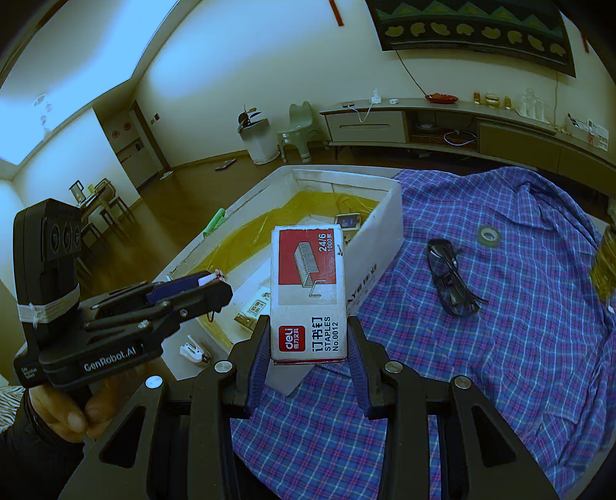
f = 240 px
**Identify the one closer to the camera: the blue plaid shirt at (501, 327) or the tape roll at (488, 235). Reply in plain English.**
In this photo, of the blue plaid shirt at (501, 327) and the tape roll at (488, 235), the one closer to the camera is the blue plaid shirt.

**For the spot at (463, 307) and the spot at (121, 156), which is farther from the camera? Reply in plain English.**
Between the spot at (463, 307) and the spot at (121, 156), the object deeper in the scene is the spot at (121, 156).

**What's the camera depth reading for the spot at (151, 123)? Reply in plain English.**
The distance from the camera to the spot at (151, 123) comes out to 3.51 m.

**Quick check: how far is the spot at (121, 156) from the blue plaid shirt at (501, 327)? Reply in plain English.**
The distance of the spot at (121, 156) from the blue plaid shirt at (501, 327) is about 5.97 m.

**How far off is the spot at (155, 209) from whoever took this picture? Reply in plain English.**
From the lens, the spot at (155, 209) is about 2.73 m away.

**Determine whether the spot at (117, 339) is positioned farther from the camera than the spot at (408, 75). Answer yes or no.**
No

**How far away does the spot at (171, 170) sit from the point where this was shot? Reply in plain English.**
Measured from the camera, the spot at (171, 170) is 4.34 m away.

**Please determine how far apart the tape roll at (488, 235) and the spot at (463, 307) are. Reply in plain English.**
Measured in 3D, the distance from the tape roll at (488, 235) to the spot at (463, 307) is 0.18 m.

